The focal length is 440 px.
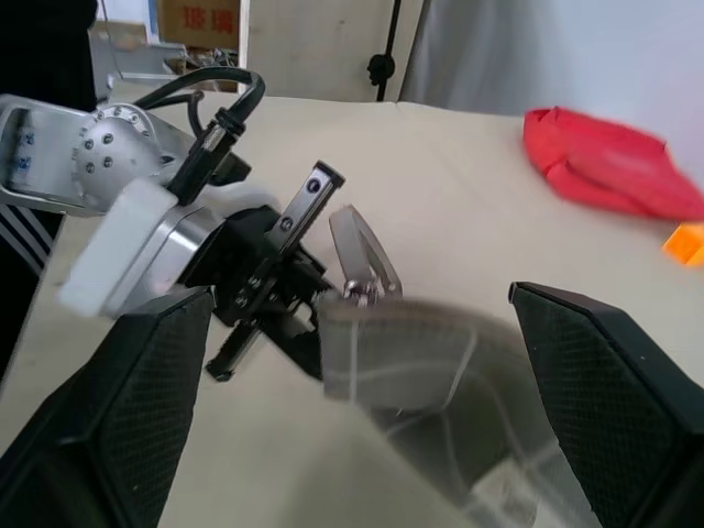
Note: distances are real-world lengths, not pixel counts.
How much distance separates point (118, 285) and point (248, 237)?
0.058 m

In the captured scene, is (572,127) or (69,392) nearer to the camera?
(69,392)

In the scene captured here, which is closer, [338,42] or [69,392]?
[69,392]

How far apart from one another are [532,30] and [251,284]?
97.4 centimetres

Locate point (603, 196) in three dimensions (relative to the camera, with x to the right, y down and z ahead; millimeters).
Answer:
(301, -79, 507)

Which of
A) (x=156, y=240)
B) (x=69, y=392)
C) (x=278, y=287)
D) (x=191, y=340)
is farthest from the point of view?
(x=278, y=287)

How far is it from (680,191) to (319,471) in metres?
0.570

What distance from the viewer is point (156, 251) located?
13.5 centimetres

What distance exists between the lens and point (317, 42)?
88.2 cm

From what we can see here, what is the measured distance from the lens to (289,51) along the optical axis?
0.882 meters

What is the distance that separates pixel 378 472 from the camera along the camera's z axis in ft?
0.691

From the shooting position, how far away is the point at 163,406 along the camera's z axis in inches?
2.81

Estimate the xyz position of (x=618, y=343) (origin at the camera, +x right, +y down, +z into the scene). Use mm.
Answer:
(42, 13, 67)

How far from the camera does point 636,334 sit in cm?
7.0

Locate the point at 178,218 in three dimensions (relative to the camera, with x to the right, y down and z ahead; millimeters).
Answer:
(-53, -14, 137)

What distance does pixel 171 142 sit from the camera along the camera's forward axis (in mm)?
209

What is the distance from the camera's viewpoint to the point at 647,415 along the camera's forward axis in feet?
0.195

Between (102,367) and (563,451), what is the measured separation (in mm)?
79

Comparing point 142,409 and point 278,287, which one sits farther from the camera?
point 278,287

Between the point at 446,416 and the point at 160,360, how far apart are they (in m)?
0.106

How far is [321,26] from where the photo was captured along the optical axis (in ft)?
2.838

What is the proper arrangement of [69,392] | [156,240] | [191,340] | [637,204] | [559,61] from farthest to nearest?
[559,61], [637,204], [156,240], [191,340], [69,392]

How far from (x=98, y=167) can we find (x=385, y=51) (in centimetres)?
84.2
